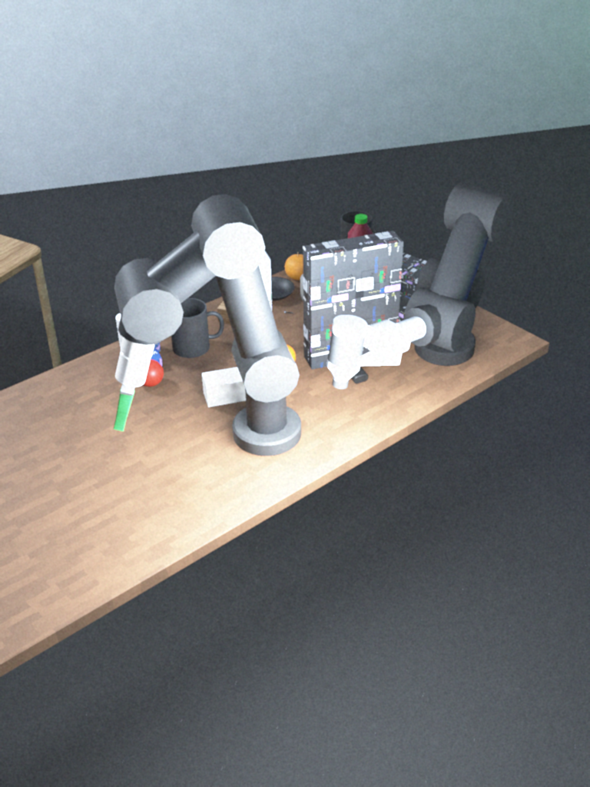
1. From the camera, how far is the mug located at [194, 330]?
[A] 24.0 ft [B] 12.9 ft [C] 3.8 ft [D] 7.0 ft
[D]
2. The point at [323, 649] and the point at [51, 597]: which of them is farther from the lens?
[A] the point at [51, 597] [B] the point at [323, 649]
[B]
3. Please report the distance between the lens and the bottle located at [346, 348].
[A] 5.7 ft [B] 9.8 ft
[A]
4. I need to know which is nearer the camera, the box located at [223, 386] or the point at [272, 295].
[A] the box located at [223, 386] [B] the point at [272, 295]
[A]
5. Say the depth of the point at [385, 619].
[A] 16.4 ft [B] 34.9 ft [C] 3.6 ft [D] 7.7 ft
[D]
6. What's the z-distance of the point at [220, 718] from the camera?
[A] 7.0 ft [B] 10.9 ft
[A]
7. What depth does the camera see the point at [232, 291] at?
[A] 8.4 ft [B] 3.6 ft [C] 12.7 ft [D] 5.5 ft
[D]
